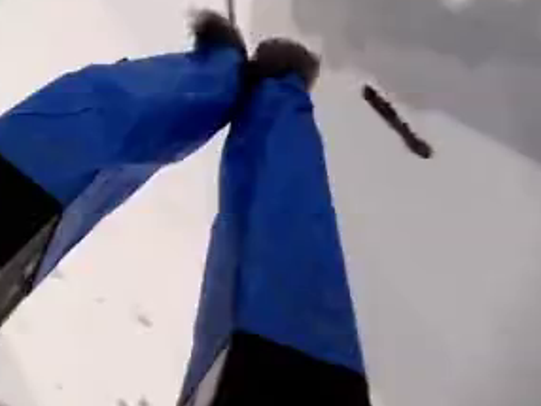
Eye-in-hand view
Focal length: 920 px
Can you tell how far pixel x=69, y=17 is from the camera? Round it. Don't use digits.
nine inches
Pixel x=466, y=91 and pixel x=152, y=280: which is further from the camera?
pixel x=152, y=280
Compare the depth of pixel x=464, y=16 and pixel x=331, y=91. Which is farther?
pixel x=331, y=91
